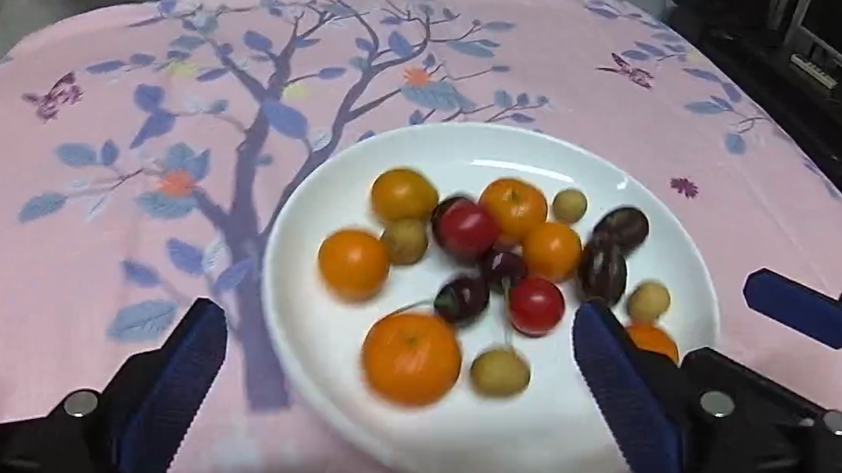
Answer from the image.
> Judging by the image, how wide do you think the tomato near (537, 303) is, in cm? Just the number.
2.9
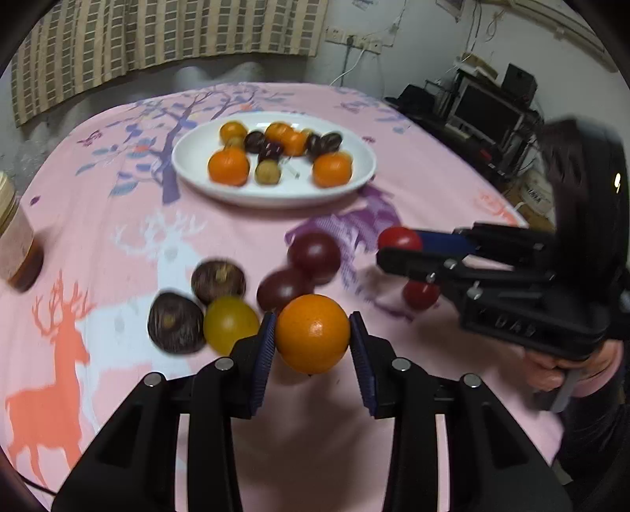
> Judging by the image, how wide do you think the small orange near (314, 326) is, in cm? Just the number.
3.7
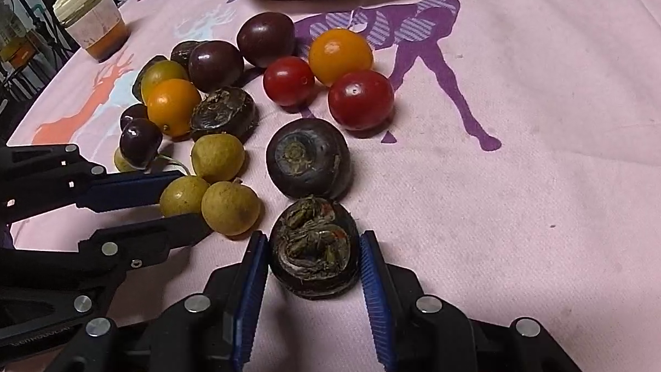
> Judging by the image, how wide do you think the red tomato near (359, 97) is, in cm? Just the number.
3.1
